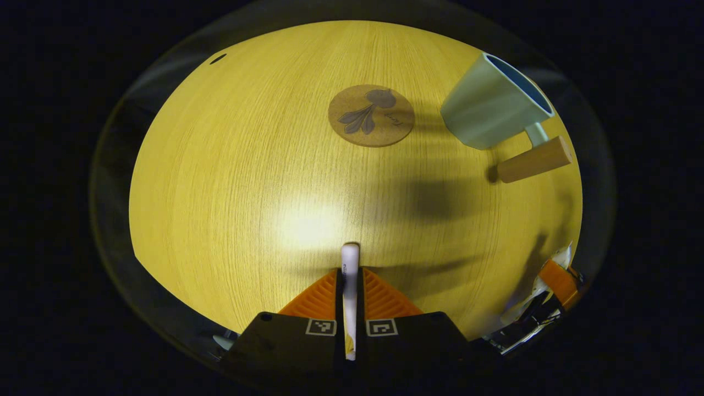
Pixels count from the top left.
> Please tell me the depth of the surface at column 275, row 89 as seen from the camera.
15.1 centimeters
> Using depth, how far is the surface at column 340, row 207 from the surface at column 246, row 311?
18.0 centimeters
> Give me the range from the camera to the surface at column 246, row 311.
14.1 centimeters
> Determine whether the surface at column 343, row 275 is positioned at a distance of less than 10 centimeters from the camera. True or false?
false
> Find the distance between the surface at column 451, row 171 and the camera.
14.3 centimeters
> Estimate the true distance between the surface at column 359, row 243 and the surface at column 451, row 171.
11.2 centimeters
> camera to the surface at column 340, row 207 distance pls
14.4 centimeters
